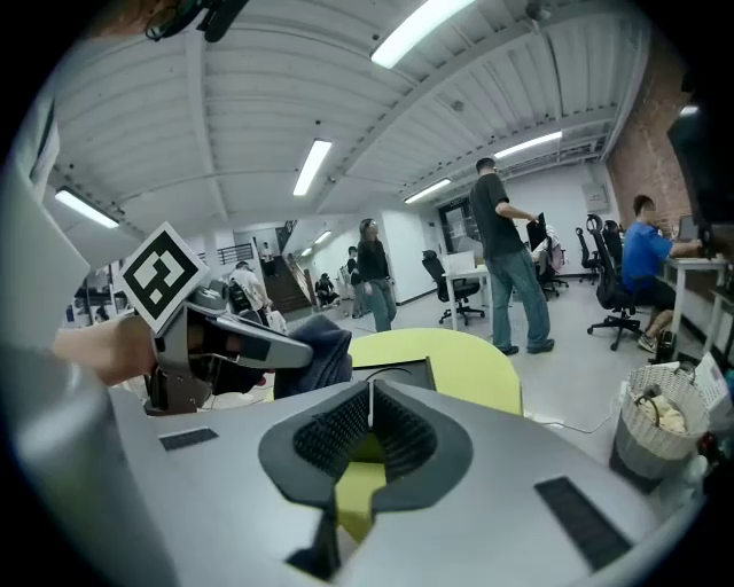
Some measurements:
Query: Pixel 341,221 — depth? Report lengths in feet.
Result: 16.9
Query: Pixel 248,338 — depth? Report lengths in feet.
Result: 0.4
Query: Pixel 352,147 — depth? Report lengths in feet.
Result: 7.2
Query: Pixel 429,327 — depth? Report lengths in feet.
Result: 8.3
Query: Pixel 315,322 — depth? Report lengths in feet.
Result: 0.7
